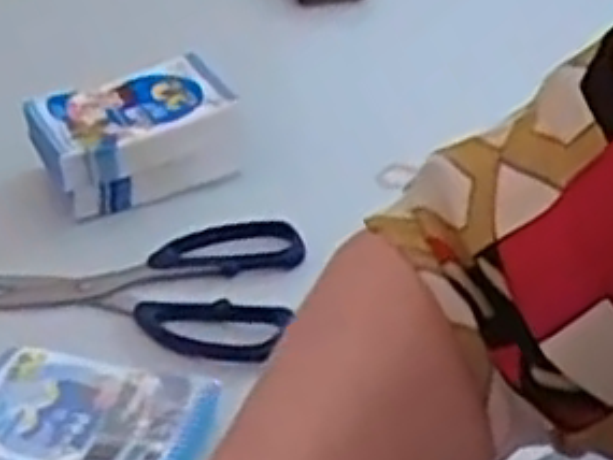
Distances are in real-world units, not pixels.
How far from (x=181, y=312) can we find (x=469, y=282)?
0.947 ft

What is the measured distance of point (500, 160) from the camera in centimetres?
37.2

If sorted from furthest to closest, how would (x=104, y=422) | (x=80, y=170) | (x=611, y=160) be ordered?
(x=80, y=170)
(x=104, y=422)
(x=611, y=160)

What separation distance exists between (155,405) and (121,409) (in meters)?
0.016

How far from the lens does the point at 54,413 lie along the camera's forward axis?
546 mm

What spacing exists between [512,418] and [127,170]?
362mm

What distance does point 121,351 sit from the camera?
58.7 cm

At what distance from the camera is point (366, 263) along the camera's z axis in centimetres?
38.6

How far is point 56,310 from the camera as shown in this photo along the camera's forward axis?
63.6 centimetres

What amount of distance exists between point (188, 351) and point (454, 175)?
0.786 feet

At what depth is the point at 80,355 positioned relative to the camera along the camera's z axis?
580mm

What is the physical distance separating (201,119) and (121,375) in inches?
8.16

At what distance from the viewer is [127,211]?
2.377 ft

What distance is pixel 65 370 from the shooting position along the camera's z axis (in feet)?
1.859

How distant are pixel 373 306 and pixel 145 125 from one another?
376 millimetres

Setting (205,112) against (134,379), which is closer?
(134,379)

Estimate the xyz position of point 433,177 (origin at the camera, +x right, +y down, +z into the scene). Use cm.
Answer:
(3.9, -1.6, 39.6)

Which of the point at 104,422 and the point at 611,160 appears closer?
the point at 611,160

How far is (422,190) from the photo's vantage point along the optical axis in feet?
1.306

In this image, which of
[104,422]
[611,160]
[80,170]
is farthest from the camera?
[80,170]

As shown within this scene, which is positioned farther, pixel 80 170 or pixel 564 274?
pixel 80 170

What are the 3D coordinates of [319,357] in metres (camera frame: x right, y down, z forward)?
(0.004, 0.036, 0.354)

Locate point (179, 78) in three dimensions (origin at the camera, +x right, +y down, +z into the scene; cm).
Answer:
(-7.5, -8.9, 74.8)
